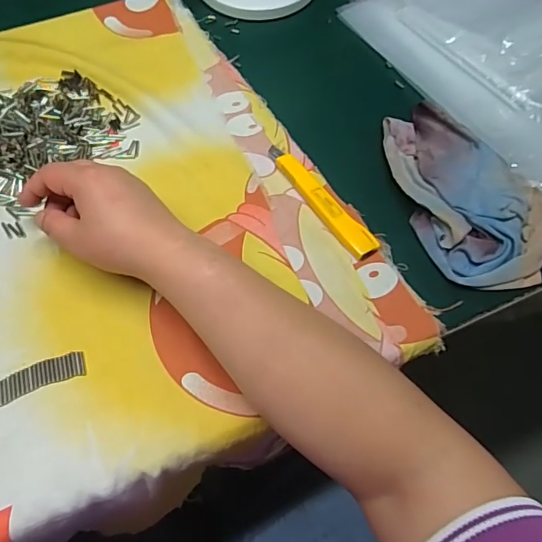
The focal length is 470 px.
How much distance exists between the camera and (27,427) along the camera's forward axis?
289mm

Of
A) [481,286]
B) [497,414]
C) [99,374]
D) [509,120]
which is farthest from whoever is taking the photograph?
[497,414]

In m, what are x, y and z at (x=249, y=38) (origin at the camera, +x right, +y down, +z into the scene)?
(-0.026, -0.245, 0.489)

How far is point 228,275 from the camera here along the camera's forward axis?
0.951 ft

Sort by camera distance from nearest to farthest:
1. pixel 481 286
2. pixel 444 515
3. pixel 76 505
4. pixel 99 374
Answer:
pixel 444 515
pixel 76 505
pixel 99 374
pixel 481 286

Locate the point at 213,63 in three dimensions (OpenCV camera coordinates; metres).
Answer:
(-0.061, -0.210, 0.464)

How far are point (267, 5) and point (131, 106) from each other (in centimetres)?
19.8

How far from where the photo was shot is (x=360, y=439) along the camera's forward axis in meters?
0.266

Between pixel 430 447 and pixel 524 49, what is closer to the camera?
pixel 430 447

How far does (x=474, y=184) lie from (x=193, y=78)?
274 mm

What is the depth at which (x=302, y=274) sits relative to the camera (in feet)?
1.183

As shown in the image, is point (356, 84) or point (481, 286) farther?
point (356, 84)

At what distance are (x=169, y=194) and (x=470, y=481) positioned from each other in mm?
284

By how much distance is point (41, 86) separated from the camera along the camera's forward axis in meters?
0.426

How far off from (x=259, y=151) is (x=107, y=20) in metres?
0.239

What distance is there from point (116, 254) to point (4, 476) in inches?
6.11

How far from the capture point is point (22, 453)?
0.921ft

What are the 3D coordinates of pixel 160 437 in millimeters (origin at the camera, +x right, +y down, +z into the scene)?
(-72, 106, 291)

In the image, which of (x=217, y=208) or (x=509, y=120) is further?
(x=509, y=120)

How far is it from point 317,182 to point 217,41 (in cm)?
21.1

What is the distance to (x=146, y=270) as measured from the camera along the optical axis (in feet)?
0.959

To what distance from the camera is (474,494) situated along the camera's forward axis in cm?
24.9

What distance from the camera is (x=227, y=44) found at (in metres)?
0.480
